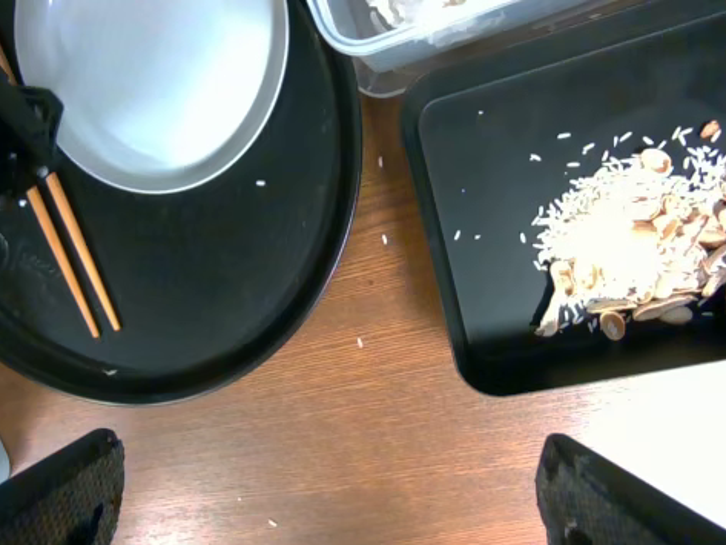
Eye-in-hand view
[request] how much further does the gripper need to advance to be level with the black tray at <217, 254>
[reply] The black tray at <217, 254> is 249 millimeters ahead.
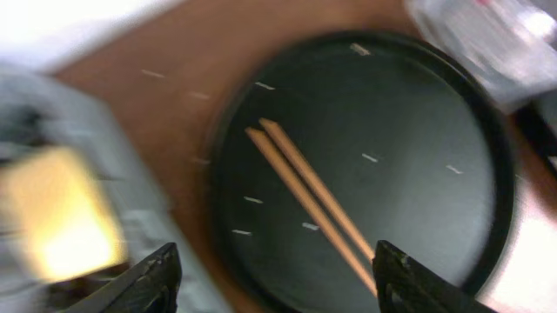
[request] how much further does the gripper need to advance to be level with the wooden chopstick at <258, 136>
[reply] The wooden chopstick at <258, 136> is 242 millimeters ahead.
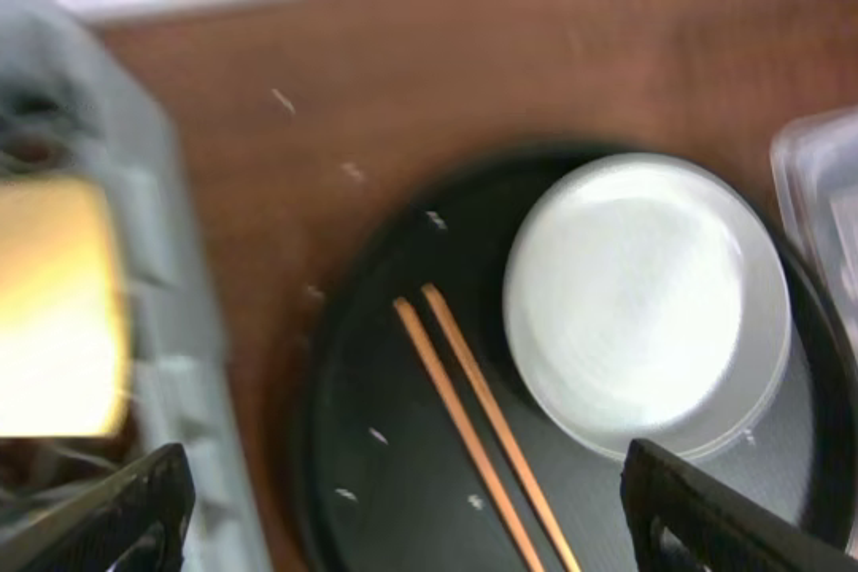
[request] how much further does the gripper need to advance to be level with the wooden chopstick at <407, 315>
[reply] The wooden chopstick at <407, 315> is 211 millimeters ahead.
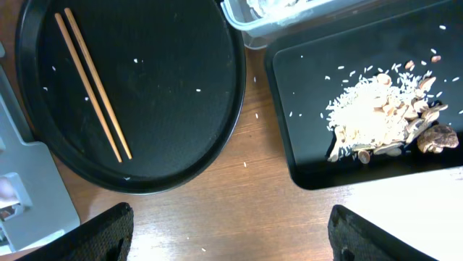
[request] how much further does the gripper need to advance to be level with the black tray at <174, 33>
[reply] The black tray at <174, 33> is 276 millimeters ahead.
